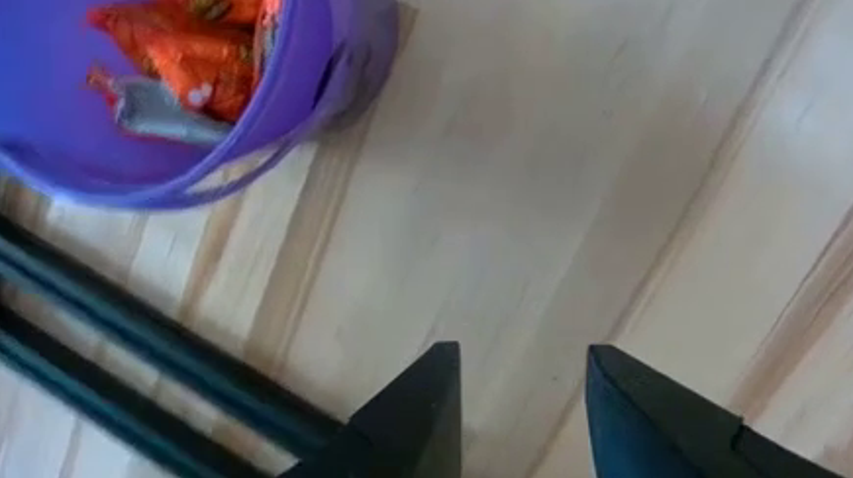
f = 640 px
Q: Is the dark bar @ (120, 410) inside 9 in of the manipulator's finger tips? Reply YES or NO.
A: NO
